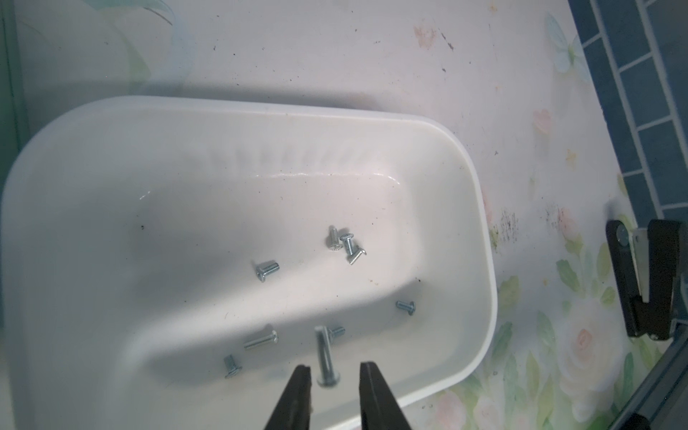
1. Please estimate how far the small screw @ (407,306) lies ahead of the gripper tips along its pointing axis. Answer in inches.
4.0in along the approach axis.
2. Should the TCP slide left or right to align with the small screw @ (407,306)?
Looks like right.
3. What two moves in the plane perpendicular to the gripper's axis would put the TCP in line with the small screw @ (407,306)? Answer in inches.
It's 2.5in to the right and 2.8in down.
